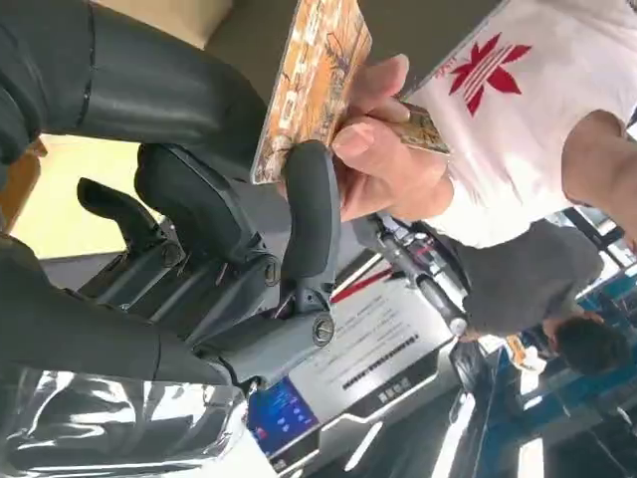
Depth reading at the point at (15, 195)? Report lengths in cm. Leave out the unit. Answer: 30
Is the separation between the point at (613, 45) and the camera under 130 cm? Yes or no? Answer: Yes.
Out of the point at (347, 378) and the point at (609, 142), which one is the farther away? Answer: point at (347, 378)
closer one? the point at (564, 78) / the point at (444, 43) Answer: point at (444, 43)
